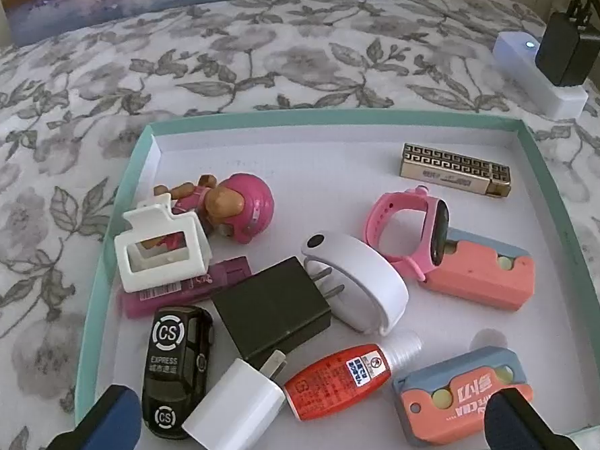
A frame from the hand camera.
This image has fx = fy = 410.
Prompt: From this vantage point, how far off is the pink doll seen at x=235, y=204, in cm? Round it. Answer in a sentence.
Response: The pink doll seen at x=235, y=204 appears at a camera distance of 23 cm.

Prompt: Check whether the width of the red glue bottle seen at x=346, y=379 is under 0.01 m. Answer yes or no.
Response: no

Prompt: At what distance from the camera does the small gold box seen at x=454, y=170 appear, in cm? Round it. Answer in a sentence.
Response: The distance from the camera to the small gold box seen at x=454, y=170 is 27 cm.

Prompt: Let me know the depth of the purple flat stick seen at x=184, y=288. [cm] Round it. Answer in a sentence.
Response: The distance between the lens and the purple flat stick seen at x=184, y=288 is 23 cm.

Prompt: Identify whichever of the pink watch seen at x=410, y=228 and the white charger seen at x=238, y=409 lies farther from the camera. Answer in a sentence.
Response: Between the pink watch seen at x=410, y=228 and the white charger seen at x=238, y=409, the object deeper in the scene is the pink watch.

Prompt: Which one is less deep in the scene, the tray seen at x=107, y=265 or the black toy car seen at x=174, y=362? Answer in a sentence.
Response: In the comparison between the tray seen at x=107, y=265 and the black toy car seen at x=174, y=362, the closer to the camera is the black toy car.

